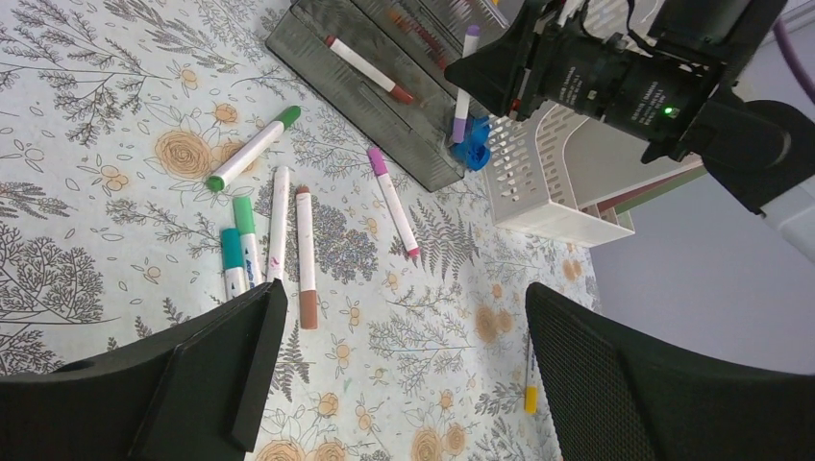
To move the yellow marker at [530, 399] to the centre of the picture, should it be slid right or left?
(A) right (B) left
(B)
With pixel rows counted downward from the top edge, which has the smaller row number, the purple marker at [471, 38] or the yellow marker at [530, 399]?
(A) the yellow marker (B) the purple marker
(B)
